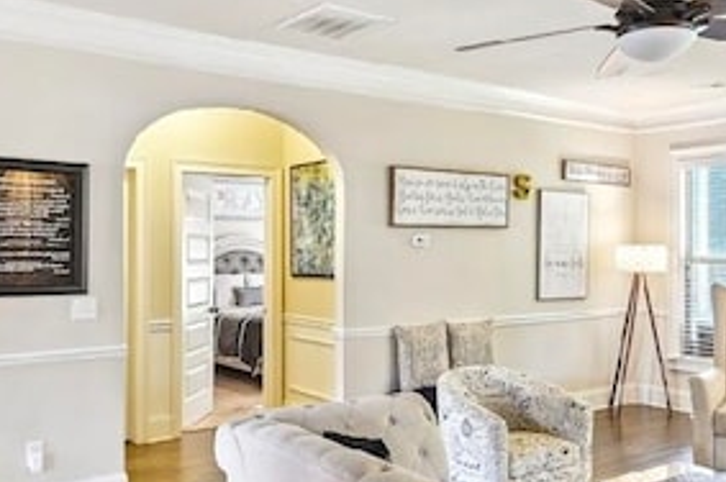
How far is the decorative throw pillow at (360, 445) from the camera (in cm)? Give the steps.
Edge pixels: (321, 433), (389, 452)
Actual span ~ 26.0 cm
Span in the image = sqrt((389 - 321)**2 + (452 - 433)**2) = 71 px
Focal length ~ 830 px
Depth = focal length * actual span / span in the image = 830 * 26.0 / 71 = 303.9 cm
